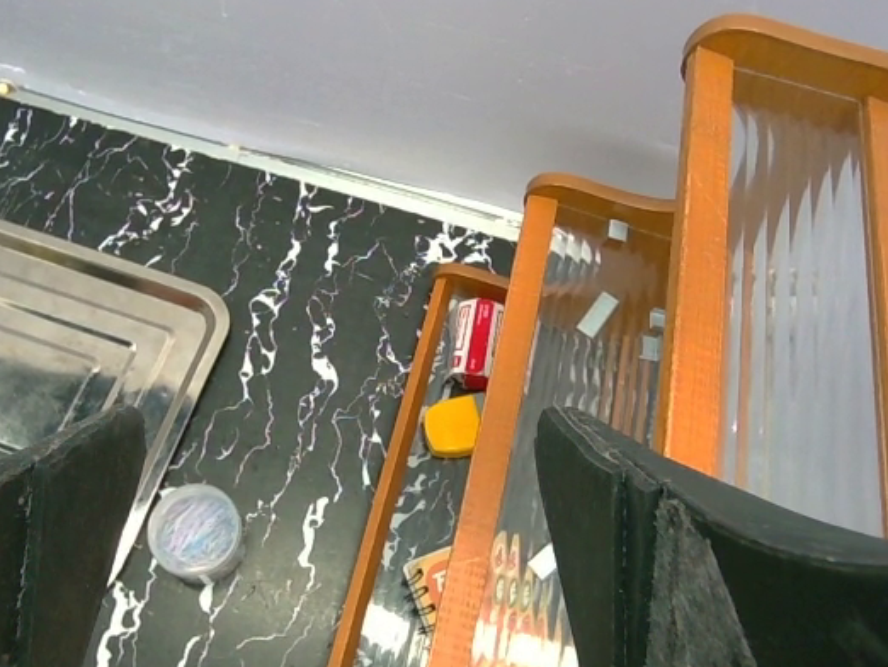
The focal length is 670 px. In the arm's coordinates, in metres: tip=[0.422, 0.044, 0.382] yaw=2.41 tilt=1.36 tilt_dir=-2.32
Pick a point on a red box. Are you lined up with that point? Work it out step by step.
Red box: at (473, 341)
Spot straight below the gripper: (314, 602)
Gap right in the image ~ 0.119 m
Gap up in the image ~ 0.189 m
Image right, in the arm's axes = (cos(yaw), sin(yaw)) = (cos(2.41), sin(2.41)) = (-0.744, 0.668)
Image up, in the arm's axes = (-sin(yaw), cos(yaw)) = (-0.668, -0.744)
Move = gap right * image right + gap up * image up = 0.119 * (-0.744, 0.668) + 0.189 * (-0.668, -0.744) = (-0.215, -0.061) m
New position = tip + move = (0.422, 0.044) + (-0.215, -0.061) = (0.207, -0.017) m
Length of the move = sqrt((-0.215)**2 + (-0.061)**2) = 0.223 m
Lined up (within 0.02 m)? 0.223 >= 0.02, so no
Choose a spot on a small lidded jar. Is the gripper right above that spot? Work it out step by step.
Small lidded jar: at (194, 533)
Spot straight below the gripper: (314, 602)
Gap right in the image ~ -0.079 m
Gap up in the image ~ 0.037 m
Image right, in the arm's axes = (cos(yaw), sin(yaw)) = (cos(2.41), sin(2.41)) = (-0.744, 0.668)
Image up, in the arm's axes = (-sin(yaw), cos(yaw)) = (-0.668, -0.744)
Move = gap right * image right + gap up * image up = -0.079 * (-0.744, 0.668) + 0.037 * (-0.668, -0.744) = (0.034, -0.080) m
New position = tip + move = (0.422, 0.044) + (0.034, -0.080) = (0.456, -0.036) m
Length of the move = sqrt(0.034**2 + (-0.080)**2) = 0.087 m
Lined up (within 0.02 m)? 0.087 >= 0.02, so no
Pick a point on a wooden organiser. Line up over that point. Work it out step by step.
Wooden organiser: at (504, 393)
Spot straight below the gripper: (314, 602)
Gap right in the image ~ 0.102 m
Gap up in the image ~ 0.093 m
Image right, in the arm's axes = (cos(yaw), sin(yaw)) = (cos(2.41), sin(2.41)) = (-0.744, 0.668)
Image up, in the arm's axes = (-sin(yaw), cos(yaw)) = (-0.668, -0.744)
Move = gap right * image right + gap up * image up = 0.102 * (-0.744, 0.668) + 0.093 * (-0.668, -0.744) = (-0.138, -0.001) m
New position = tip + move = (0.422, 0.044) + (-0.138, -0.001) = (0.284, 0.043) m
Length of the move = sqrt((-0.138)**2 + (-0.001)**2) = 0.138 m
Lined up to begin with (within 0.02 m)? 0.138 >= 0.02, so no
